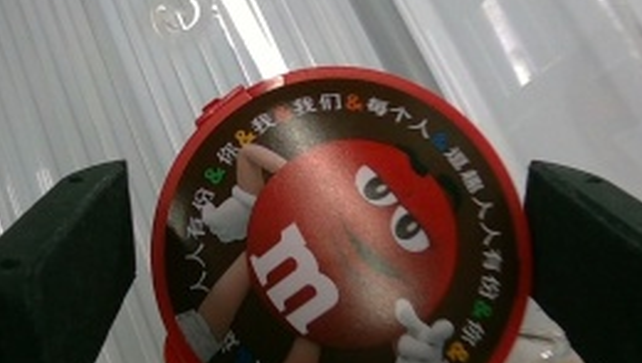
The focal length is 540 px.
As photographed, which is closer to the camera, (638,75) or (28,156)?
(28,156)

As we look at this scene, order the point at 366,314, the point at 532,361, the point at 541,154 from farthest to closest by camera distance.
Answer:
the point at 541,154 > the point at 532,361 > the point at 366,314

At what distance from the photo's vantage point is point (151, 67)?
17.3 centimetres

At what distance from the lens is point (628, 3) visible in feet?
0.66

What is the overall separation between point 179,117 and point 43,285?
11.4 cm

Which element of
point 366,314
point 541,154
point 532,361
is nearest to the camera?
point 366,314

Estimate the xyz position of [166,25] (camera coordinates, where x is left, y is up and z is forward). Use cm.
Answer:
(5.3, 5.3, 17.7)

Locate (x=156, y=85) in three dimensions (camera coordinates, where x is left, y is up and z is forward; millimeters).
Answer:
(54, 32, 172)

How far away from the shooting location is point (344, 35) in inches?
7.22

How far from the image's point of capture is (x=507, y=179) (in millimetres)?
83

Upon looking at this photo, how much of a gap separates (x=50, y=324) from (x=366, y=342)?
0.135ft

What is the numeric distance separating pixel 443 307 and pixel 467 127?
0.03 m

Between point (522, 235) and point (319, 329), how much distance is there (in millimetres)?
33

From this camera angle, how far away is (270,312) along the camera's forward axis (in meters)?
0.07

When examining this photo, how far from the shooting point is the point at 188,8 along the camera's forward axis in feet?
0.59

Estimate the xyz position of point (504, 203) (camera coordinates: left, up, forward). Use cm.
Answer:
(-2.7, -0.3, 8.2)

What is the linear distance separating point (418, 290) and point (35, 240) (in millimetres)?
52

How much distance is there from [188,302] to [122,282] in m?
0.02

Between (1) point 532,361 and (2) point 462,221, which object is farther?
(1) point 532,361

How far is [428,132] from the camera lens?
0.271 feet

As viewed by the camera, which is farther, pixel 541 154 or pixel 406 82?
pixel 541 154

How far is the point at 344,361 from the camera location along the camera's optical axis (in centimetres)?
7.6

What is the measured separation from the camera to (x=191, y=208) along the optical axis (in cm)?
7.7
